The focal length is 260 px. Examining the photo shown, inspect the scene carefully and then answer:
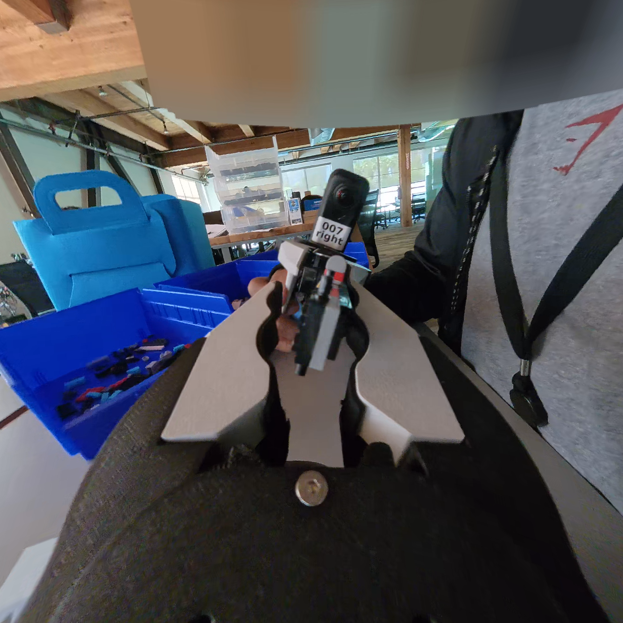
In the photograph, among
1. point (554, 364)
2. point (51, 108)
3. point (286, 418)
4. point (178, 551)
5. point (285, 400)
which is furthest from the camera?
point (51, 108)

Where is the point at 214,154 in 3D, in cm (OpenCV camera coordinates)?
(-58.4, -94.3, 157.2)

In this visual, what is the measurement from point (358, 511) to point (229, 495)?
0.079 feet

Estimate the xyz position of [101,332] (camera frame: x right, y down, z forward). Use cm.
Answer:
(-37.9, 3.8, 47.2)

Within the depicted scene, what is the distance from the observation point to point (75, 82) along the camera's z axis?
304.3cm

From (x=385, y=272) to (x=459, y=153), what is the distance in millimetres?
168

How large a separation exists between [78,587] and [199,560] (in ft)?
0.057

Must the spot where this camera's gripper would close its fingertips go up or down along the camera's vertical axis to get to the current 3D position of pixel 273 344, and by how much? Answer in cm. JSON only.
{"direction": "down", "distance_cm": 3.0}

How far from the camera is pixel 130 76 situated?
10.153ft

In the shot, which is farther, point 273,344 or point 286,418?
point 286,418

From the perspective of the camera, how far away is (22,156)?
3.837 meters

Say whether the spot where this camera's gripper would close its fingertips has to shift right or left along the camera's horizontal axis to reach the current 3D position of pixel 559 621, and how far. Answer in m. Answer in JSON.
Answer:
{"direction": "right", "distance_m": 0.035}

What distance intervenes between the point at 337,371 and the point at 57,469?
0.303 metres

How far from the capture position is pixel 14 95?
10.259ft

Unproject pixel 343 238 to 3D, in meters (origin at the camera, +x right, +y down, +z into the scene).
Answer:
(0.037, -0.084, 0.302)

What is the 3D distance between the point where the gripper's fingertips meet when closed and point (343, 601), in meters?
0.128

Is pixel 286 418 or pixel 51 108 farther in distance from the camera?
pixel 51 108

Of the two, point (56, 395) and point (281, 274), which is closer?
point (281, 274)

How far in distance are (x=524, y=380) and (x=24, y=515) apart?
0.429 m

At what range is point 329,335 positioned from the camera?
7.1 centimetres

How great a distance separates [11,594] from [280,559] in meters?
0.259

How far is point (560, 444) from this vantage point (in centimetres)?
19.9

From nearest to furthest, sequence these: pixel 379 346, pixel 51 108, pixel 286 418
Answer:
pixel 379 346 < pixel 286 418 < pixel 51 108

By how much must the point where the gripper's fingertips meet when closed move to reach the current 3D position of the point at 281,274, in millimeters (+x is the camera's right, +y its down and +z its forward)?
(-26, -15, 69)

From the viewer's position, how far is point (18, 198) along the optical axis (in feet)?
12.250

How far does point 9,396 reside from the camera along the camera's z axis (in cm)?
39.8

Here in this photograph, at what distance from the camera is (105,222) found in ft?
1.747
